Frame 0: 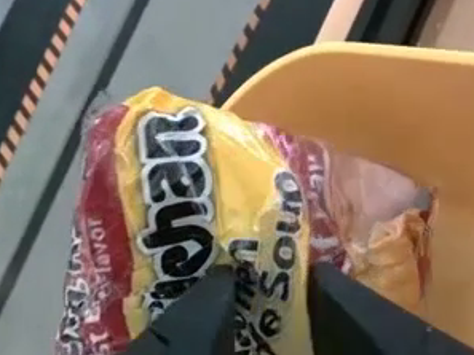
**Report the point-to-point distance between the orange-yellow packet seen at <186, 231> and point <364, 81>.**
I'd say 6.4 centimeters.

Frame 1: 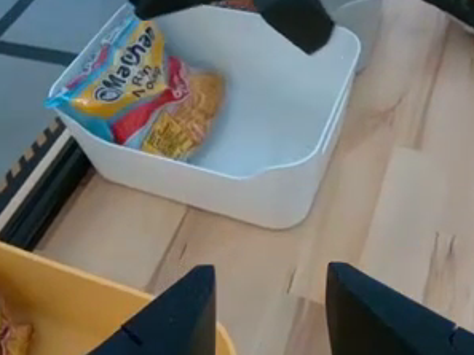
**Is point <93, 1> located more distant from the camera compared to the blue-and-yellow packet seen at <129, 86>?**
yes

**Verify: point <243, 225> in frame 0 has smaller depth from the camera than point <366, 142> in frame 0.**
yes

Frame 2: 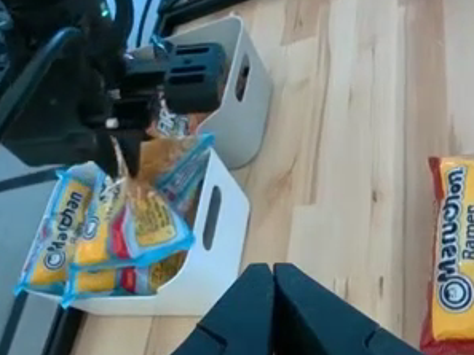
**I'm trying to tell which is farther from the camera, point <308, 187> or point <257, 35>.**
Farther: point <257, 35>

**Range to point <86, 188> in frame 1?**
It's about 41.1 centimeters away.

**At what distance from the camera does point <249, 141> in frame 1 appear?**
Maybe 42.8 centimeters.

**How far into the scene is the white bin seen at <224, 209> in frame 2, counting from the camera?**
I'd estimate 44.7 centimeters.

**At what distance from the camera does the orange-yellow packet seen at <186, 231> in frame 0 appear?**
9.8 centimeters from the camera.

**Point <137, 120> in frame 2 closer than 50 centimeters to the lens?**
yes

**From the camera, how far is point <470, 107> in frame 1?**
The camera is 43.6 centimeters from point <470, 107> in frame 1.

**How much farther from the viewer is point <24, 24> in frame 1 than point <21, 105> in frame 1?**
The gap is 30.4 centimeters.

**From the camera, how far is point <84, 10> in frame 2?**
Roughly 29.0 centimeters from the viewpoint.

